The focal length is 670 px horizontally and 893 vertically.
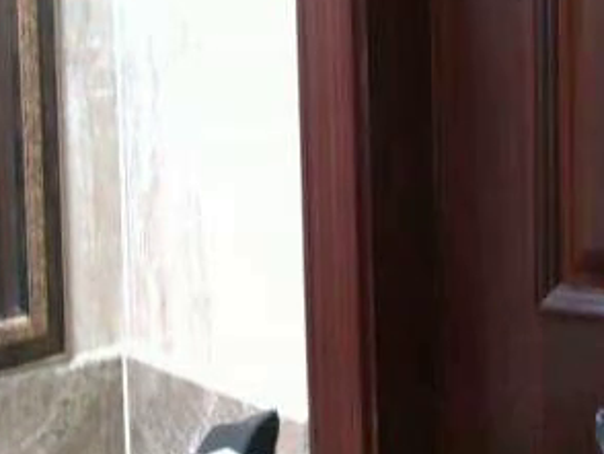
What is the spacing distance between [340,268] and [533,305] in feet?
0.596

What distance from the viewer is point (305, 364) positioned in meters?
0.688

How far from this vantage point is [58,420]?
2.909 feet

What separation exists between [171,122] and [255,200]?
17.6 cm

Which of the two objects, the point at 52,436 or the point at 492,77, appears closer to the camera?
the point at 492,77

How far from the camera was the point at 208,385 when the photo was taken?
2.640ft

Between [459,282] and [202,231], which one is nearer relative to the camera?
[459,282]

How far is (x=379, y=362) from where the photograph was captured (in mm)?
632

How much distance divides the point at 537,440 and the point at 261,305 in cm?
30.6

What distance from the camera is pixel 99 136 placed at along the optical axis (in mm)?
935

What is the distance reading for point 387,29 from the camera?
0.624m

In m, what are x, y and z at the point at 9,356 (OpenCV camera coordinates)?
(-0.335, 0.112, 0.845)

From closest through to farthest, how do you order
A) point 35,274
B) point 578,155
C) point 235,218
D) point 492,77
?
point 578,155
point 492,77
point 235,218
point 35,274

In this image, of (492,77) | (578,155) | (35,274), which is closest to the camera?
(578,155)

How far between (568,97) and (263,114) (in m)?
0.318

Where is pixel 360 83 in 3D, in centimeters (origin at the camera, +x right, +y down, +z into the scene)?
(5.5, -9.9, 60.8)

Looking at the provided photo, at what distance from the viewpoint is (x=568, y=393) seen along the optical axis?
579 millimetres

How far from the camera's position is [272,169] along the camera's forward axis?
2.360ft

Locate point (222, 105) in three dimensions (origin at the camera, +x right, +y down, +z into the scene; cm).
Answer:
(-8.6, -10.4, 78.1)

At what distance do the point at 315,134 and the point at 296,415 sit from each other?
0.220 metres

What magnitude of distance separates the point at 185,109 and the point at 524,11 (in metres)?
0.421

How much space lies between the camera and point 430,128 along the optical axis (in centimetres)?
66.5
